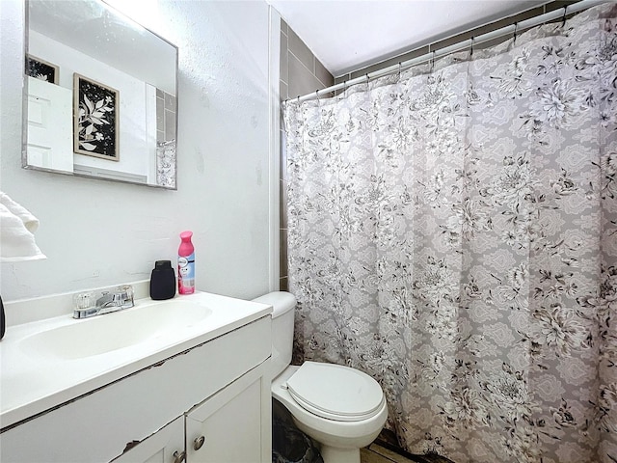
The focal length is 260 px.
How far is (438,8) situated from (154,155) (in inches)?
65.6

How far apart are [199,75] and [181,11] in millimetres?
220

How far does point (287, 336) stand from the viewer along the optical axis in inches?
50.9

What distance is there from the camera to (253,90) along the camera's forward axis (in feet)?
4.42

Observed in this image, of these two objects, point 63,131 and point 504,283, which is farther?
point 504,283

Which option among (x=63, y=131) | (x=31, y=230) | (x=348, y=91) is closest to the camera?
(x=31, y=230)

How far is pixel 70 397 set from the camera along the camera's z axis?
388 millimetres

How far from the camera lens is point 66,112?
2.35 ft

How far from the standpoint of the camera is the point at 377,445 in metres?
1.36

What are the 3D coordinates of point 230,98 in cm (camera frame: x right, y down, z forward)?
(-36, -62, 122)

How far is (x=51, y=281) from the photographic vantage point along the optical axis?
2.27 feet

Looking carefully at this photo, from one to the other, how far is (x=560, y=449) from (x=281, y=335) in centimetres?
119

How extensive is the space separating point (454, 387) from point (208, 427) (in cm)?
108

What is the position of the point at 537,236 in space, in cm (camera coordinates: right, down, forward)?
(90, 2, 103)

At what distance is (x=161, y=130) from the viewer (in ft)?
3.05

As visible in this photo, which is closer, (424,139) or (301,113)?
(424,139)

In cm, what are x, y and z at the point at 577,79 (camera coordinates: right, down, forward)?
(97, -55, 94)

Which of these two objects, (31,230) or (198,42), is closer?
(31,230)

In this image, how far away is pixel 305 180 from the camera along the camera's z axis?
151cm

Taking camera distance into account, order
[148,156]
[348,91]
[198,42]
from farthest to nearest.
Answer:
1. [348,91]
2. [198,42]
3. [148,156]

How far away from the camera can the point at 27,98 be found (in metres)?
0.65

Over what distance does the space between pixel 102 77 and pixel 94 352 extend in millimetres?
790

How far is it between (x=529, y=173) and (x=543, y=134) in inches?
6.0
